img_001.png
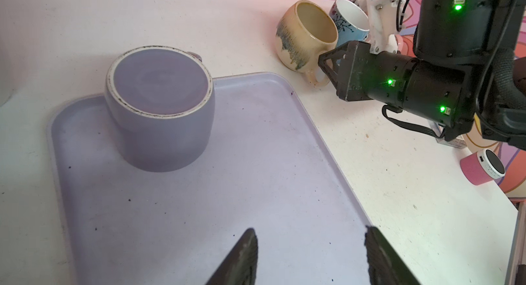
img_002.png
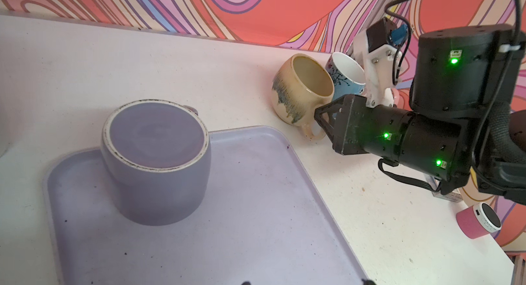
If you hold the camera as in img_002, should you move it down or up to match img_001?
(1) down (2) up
(1) down
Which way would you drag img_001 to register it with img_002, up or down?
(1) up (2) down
(2) down
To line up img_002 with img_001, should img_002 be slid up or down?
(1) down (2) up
(2) up
